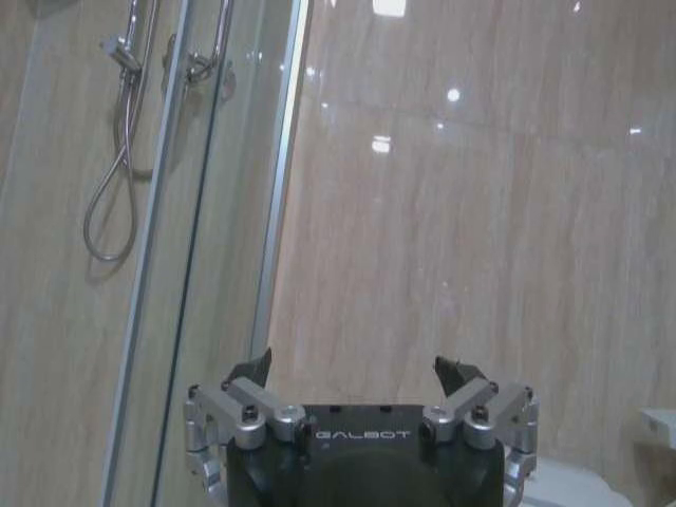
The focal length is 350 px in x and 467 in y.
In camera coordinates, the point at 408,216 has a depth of ninety-two centimetres.
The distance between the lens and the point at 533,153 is ninety-two centimetres.
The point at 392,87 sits ninety-seven centimetres from the camera.
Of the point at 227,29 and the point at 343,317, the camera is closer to the point at 227,29.
